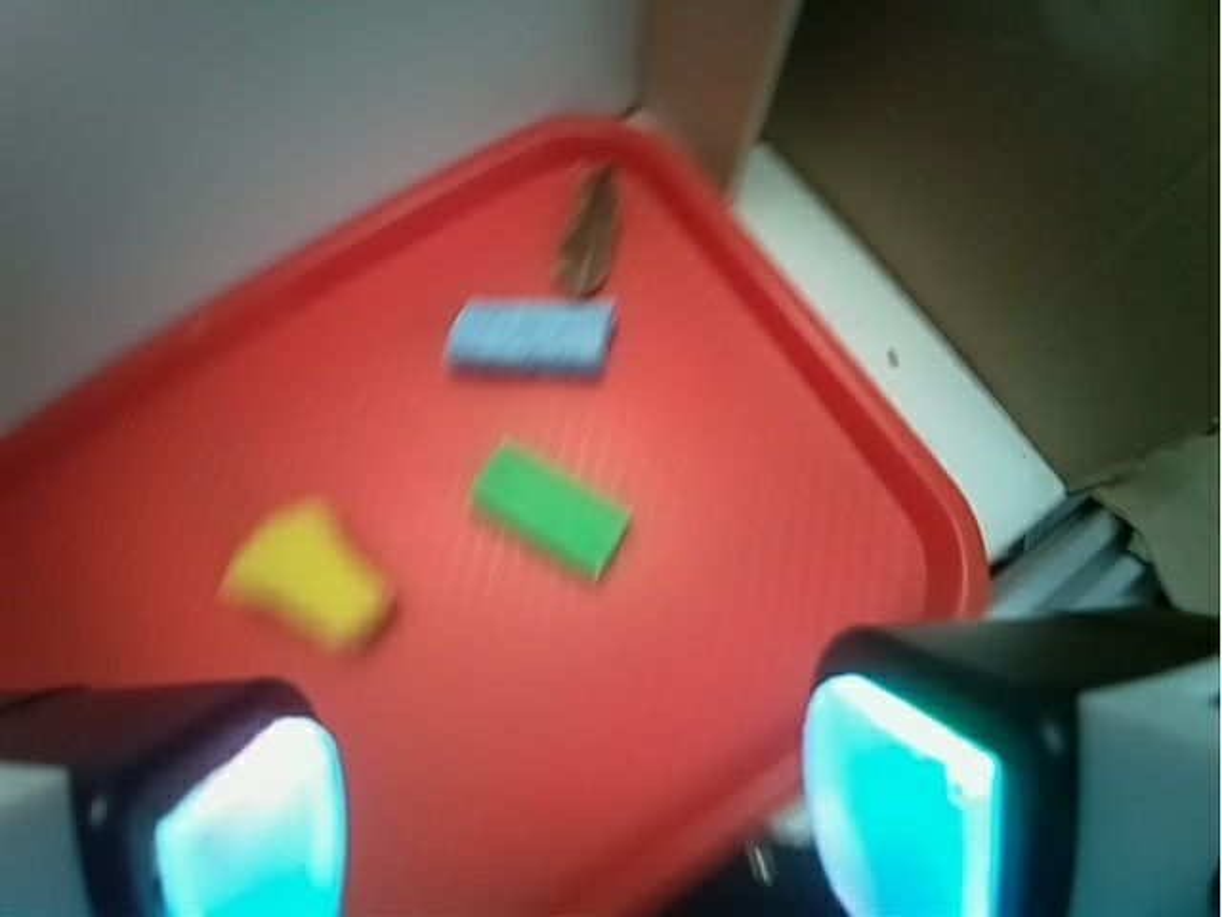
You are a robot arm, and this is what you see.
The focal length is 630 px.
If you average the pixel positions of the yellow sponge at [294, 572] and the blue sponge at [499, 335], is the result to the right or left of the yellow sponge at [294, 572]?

Right.

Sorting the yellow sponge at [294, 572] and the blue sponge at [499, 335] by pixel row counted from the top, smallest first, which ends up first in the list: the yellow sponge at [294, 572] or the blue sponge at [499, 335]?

The blue sponge.

